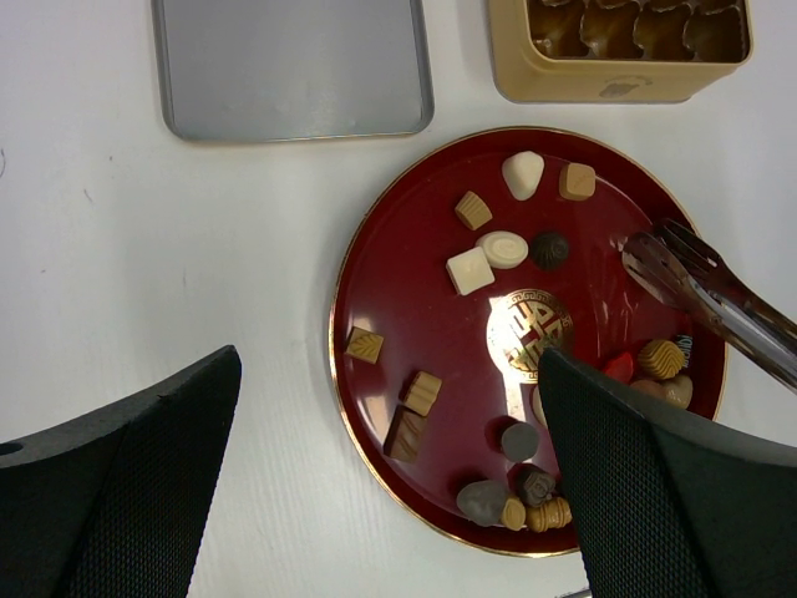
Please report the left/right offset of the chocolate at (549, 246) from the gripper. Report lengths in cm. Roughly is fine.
right by 12 cm
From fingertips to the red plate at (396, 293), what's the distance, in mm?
about 197 mm
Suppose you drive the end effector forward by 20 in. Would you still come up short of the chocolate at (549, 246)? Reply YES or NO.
NO
